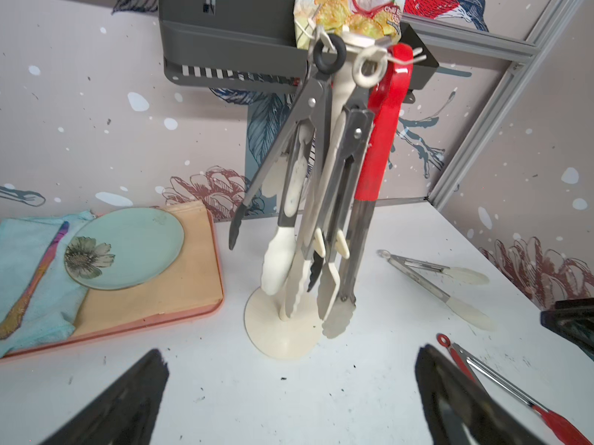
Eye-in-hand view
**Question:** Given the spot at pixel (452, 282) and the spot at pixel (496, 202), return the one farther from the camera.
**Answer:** the spot at pixel (496, 202)

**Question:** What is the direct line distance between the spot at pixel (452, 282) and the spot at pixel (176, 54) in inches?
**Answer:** 26.6 inches

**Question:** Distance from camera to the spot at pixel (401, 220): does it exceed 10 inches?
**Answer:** yes

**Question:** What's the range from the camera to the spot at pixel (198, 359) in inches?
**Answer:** 15.0 inches

